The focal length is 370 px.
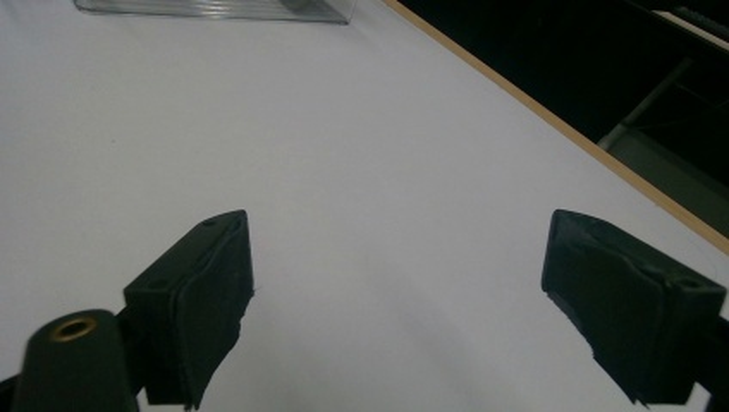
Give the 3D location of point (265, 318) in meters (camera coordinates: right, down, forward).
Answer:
(-0.041, 0.047, 0.156)

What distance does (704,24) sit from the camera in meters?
1.11

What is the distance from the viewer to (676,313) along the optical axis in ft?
0.20

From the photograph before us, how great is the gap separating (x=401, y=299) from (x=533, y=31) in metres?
1.50

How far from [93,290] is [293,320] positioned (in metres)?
0.08

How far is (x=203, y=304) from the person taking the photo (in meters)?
0.07

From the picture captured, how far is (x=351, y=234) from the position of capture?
0.20 meters

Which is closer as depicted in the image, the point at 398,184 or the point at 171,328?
the point at 171,328

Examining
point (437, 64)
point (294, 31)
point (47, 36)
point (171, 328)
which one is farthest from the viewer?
point (437, 64)

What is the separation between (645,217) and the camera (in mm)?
331

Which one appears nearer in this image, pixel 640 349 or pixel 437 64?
pixel 640 349

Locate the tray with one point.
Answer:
(214, 9)

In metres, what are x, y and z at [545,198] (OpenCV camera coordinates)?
(0.146, -0.007, 0.297)

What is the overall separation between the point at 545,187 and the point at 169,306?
310mm

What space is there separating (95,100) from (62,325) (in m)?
0.20

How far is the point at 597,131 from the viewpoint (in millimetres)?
1532

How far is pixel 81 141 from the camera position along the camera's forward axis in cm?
18.7

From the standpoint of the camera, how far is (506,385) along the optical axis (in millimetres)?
172
